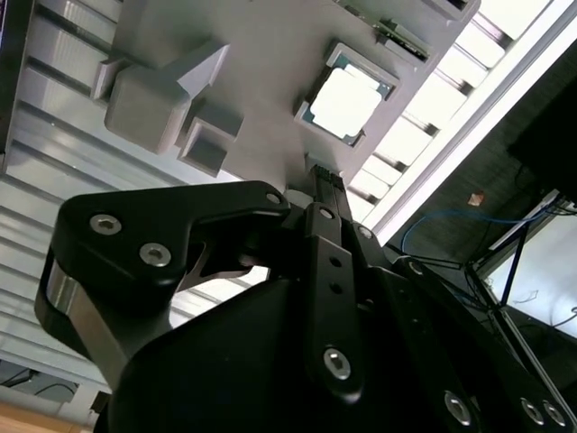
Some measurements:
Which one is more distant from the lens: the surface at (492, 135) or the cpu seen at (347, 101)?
the surface at (492, 135)
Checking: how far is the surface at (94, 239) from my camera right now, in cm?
approximately 7.3 cm
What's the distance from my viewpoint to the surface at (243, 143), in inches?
approximately 11.8 in
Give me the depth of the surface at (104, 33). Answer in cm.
approximately 26.3 cm
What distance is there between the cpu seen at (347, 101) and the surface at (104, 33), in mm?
approximately 188 mm
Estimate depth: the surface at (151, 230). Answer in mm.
approximately 82 mm
